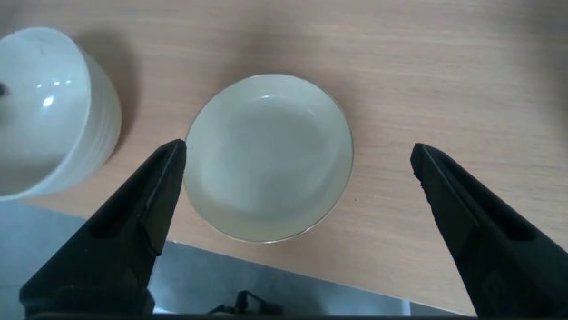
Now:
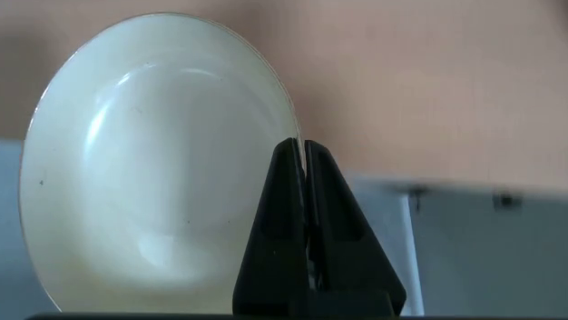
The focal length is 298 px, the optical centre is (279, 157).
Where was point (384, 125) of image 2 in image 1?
[398, 237]
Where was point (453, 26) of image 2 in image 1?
[471, 146]
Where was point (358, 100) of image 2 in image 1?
[374, 208]
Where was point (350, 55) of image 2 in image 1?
[369, 160]
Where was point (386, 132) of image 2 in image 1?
[400, 245]
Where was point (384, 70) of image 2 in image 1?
[401, 180]
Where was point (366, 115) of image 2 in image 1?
[380, 225]
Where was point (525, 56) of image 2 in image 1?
[542, 188]
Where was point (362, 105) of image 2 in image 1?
[377, 213]
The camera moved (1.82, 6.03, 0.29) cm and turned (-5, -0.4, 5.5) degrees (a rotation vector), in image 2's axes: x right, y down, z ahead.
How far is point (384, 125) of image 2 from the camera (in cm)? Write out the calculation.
In image 1: (398, 237)
Lens distortion: small
With the camera's turn undone = (398, 237) rotated by (5, 0.4, -5.5) degrees = (404, 198)
Disparity in y = 198 - 125 = 73 px
Pixels from centre = 198 - 157 = 41 px
Depth = (focal length × move down - pixels from centre × move ahead) / disparity = (298 × 6.03 - 41 × 0.29) / 73 = (1796.94 - 11.89) / 73 = 1785.05 / 73 = 24.5 cm
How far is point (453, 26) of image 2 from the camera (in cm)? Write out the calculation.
In image 1: (471, 146)
Lens distortion: small
With the camera's turn undone = (471, 146) rotated by (5, 0.4, -5.5) degrees = (473, 101)
Disparity in y = 101 - 26 = 75 px
Pixels from centre = 101 - 157 = -56 px
Depth = (focal length × move down - pixels from centre × move ahead) / disparity = (298 × 6.03 - (-56) × 0.29) / 75 = (1796.94 - (-16.24)) / 75 = 1813.18 / 75 = 24.2 cm
